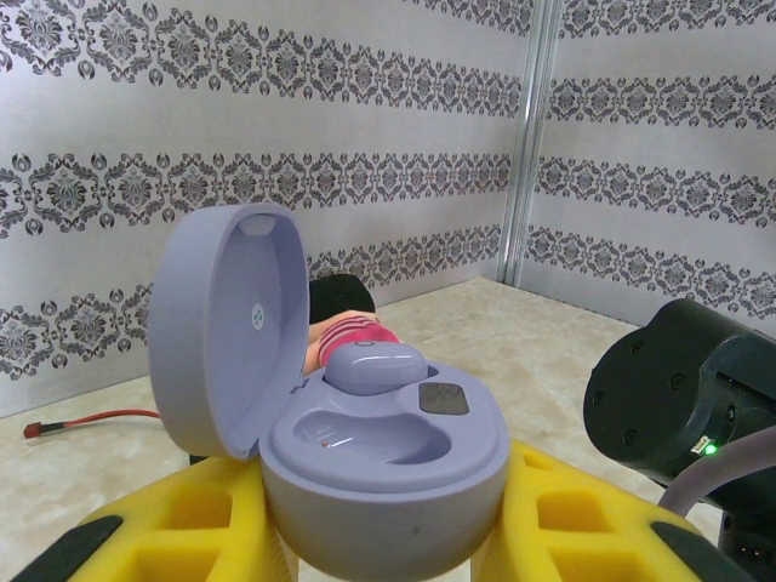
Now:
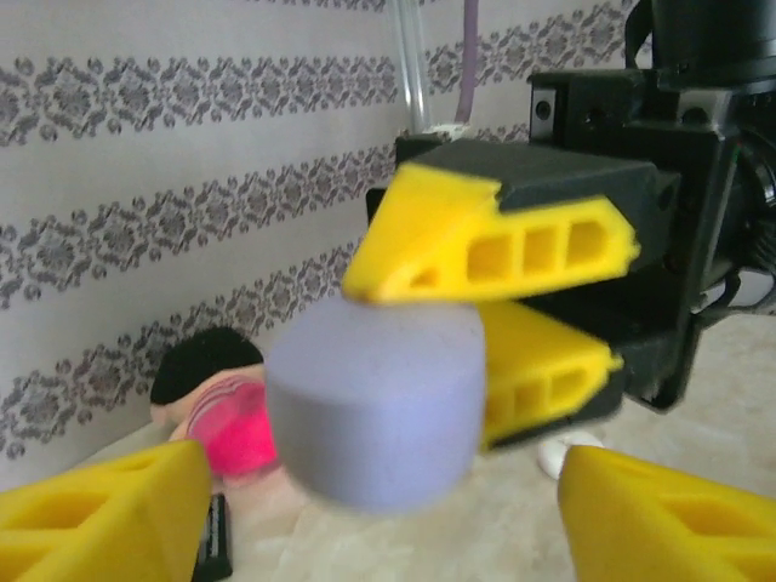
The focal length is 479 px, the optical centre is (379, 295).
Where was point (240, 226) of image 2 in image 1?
[372, 195]
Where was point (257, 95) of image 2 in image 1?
[412, 89]
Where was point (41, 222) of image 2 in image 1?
[241, 157]
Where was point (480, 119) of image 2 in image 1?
[590, 152]
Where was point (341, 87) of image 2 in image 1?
[475, 96]
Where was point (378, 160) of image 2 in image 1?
[487, 166]
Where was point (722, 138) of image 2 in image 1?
moved
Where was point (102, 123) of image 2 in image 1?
[300, 87]
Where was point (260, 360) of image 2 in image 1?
[373, 309]
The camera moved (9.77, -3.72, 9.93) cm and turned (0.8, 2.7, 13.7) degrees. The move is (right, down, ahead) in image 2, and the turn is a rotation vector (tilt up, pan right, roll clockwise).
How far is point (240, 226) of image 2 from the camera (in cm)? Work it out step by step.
Match in image 1: (372, 195)
Lens distortion: small
Without the rotation = (372, 195) rotated by (-0.8, -2.7, -13.7) degrees = (327, 209)
Parallax in x = 327 - 240 = 87 px
Pixels from centre = 327 - 379 = -52 px
Depth = (focal length * move right - pixels from centre * move ahead) / parallax = (479 * 9.77 - (-52) * 9.93) / 87 = (4679.83 - (-516.36)) / 87 = 5196.19 / 87 = 59.7 cm
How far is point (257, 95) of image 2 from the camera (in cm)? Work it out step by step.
Match in image 1: (412, 89)
Lens distortion: small
Without the rotation = (412, 89) rotated by (-0.8, -2.7, -13.7) degrees = (341, 98)
Parallax in x = 341 - 257 = 84 px
Pixels from centre = 341 - 379 = -38 px
Depth = (focal length * move right - pixels from centre * move ahead) / parallax = (479 * 9.77 - (-38) * 9.93) / 84 = (4679.83 - (-377.34)) / 84 = 5057.17 / 84 = 60.2 cm
